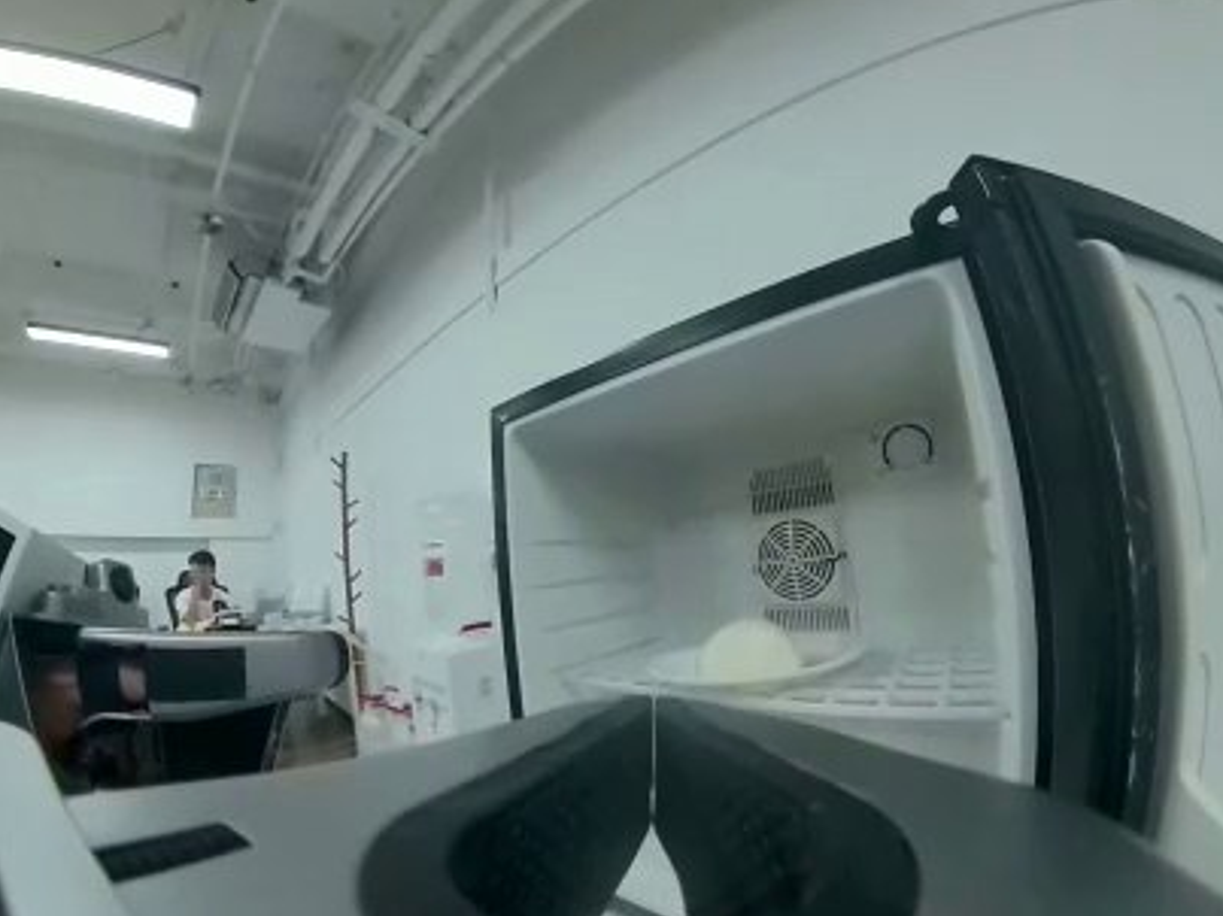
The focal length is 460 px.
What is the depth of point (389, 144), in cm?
149.4
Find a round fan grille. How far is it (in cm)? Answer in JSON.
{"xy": [796, 556], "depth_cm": 43.6}
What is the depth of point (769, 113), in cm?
99.9
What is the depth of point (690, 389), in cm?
34.3
